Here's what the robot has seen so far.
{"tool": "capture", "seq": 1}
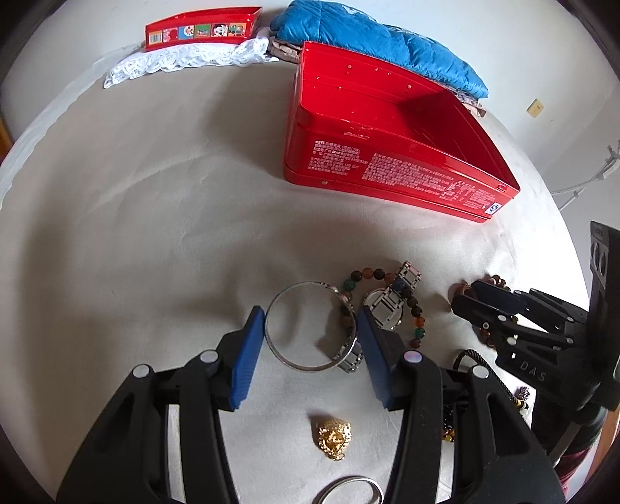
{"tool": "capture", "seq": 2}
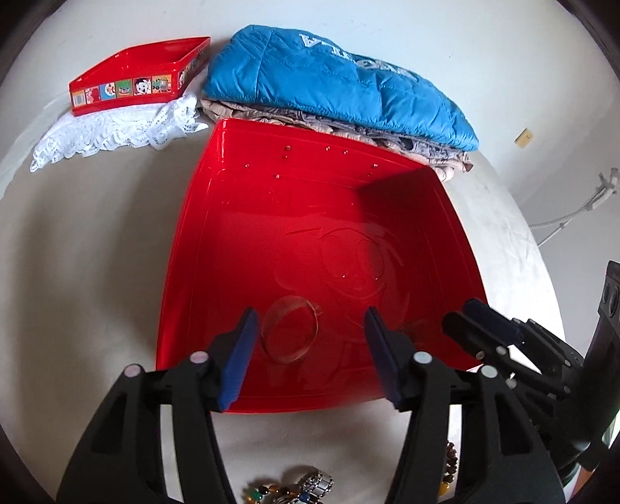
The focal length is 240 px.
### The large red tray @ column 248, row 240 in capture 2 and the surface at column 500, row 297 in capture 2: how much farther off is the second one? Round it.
0.07 metres, approximately.

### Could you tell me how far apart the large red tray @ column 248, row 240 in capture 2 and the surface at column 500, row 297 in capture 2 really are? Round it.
The distance is about 0.37 metres.

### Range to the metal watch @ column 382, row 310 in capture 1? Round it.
I'd estimate 0.15 metres.

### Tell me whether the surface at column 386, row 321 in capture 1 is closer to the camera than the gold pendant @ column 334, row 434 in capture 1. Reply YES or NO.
NO

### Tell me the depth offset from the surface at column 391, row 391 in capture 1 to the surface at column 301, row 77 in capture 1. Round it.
0.09 metres more distance.

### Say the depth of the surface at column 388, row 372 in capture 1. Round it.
0.07 metres, roughly.

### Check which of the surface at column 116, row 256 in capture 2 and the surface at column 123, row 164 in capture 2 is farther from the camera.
That would be the surface at column 123, row 164 in capture 2.

